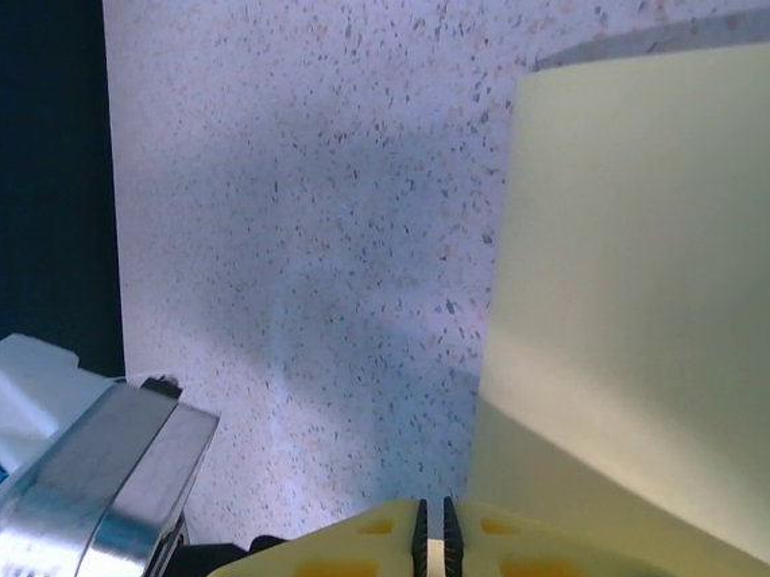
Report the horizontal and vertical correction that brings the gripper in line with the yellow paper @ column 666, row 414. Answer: Right by 5.3 cm and up by 0.2 cm
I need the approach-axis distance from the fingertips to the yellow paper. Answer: 3.1 cm
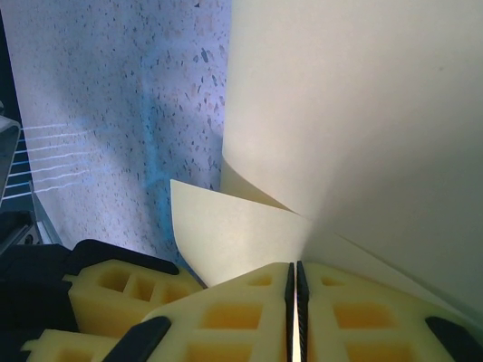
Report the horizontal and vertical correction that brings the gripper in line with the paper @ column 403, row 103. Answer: Right by 2.0 cm and up by 5.0 cm
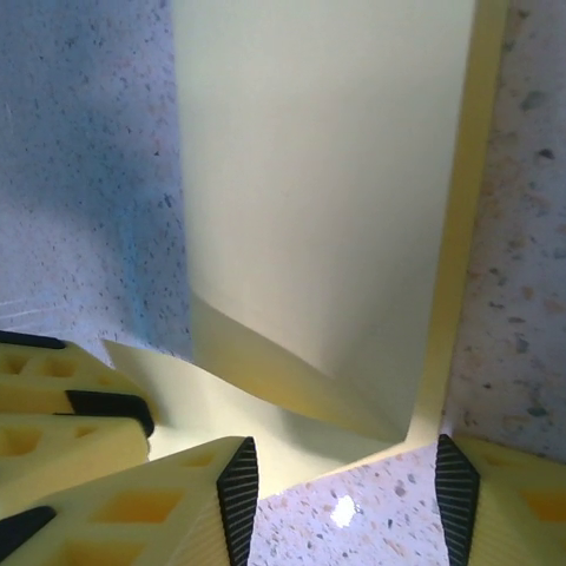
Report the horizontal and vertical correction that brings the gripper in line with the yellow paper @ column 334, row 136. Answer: Left by 0.3 cm and up by 5.8 cm
